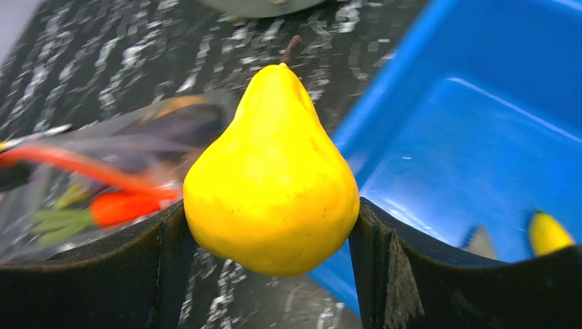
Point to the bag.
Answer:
[137, 136]

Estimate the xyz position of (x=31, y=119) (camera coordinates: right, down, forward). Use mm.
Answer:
(-441, -82, 500)

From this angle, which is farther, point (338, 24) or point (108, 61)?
point (108, 61)

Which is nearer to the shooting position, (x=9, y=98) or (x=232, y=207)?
(x=232, y=207)

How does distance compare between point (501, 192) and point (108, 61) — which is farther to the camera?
point (108, 61)

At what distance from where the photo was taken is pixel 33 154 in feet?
0.632

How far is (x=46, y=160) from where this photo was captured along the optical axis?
0.192 meters

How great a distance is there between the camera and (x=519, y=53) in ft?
0.935

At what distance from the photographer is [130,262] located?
0.258 feet

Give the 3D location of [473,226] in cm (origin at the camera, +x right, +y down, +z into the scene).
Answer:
(19.9, 6.4, 32.2)

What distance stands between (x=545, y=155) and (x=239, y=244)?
370 mm

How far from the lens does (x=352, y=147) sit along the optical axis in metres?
0.260

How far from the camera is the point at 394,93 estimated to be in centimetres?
26.8

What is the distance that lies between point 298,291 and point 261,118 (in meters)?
0.291

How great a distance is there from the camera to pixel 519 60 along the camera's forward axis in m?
0.291

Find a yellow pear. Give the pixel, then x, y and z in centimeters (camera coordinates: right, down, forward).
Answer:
(271, 171), at (-0.7, 0.1, 10.2)

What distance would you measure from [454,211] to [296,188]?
0.966 ft

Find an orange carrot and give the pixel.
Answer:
(127, 205)

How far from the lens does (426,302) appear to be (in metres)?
0.067

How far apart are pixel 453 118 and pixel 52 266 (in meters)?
0.386
